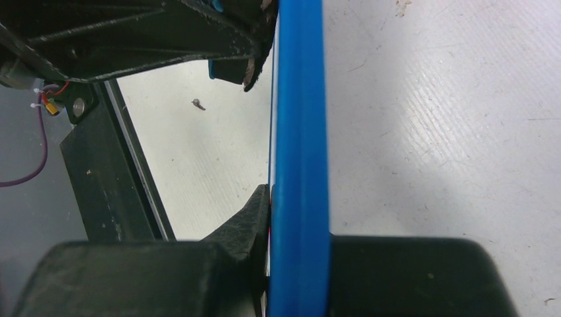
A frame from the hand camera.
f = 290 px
Straight-line distance, the point at 145,74 to the point at 27,118? [cm] Tell me briefly. approx 33.3 centimetres
Work out how far the point at 212,225 is from the camera's viewpoint. [cm] Tell me briefly. That's 34.1 centimetres.
Estimate the distance that separates the point at 189,176 and the point at 96,114. [cm] Tell me briefly. Around 20.9 centimetres.
Is the point at 27,118 nearer the camera than the point at 180,65 is? no
How far is the point at 451,212 from where the picture was taken? [cm] Tell me briefly. It's about 23.3 centimetres away.
depth from camera for the point at 96,114
[cm] Tell me briefly. 44.1 centimetres, roughly.
For the log: distance between the point at 180,65 and the point at 212,225? [cm] Tell me briefly. Straight line: 20.9 centimetres.
How far away does the point at 189,176 sit from the point where this was shot? [cm] Tell me briefly. Somewhere near 35.9 centimetres.
